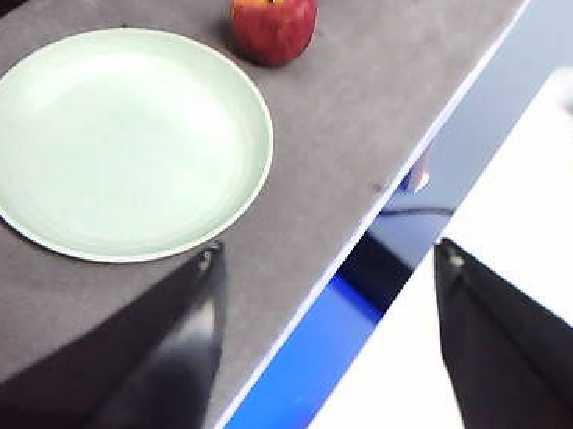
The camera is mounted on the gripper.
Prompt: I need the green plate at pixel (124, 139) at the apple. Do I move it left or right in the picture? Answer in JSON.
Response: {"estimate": "right"}

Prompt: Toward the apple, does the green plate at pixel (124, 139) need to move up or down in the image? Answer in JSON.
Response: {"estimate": "up"}

